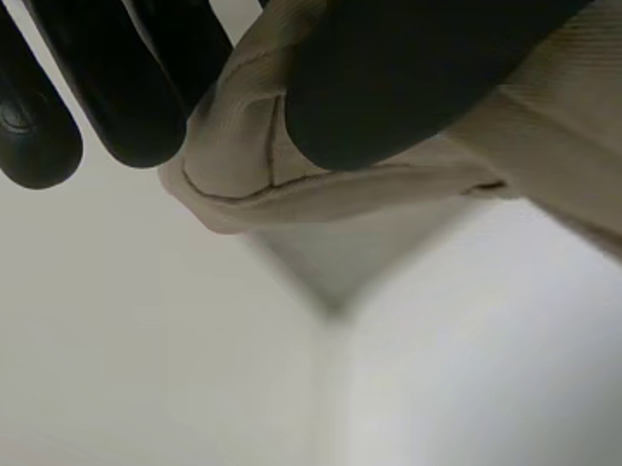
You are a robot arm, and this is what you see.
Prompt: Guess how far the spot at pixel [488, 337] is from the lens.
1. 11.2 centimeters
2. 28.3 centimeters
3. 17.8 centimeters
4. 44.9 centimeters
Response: 4. 44.9 centimeters

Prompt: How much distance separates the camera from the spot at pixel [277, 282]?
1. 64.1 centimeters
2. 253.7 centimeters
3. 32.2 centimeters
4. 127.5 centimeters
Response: 1. 64.1 centimeters

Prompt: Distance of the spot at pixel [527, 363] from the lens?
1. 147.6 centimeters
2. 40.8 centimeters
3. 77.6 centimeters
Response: 2. 40.8 centimeters

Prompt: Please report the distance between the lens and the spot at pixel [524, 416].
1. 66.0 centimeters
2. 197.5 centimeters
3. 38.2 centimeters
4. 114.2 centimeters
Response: 3. 38.2 centimeters

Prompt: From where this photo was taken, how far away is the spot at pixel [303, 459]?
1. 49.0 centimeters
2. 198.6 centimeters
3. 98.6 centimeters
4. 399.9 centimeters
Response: 1. 49.0 centimeters

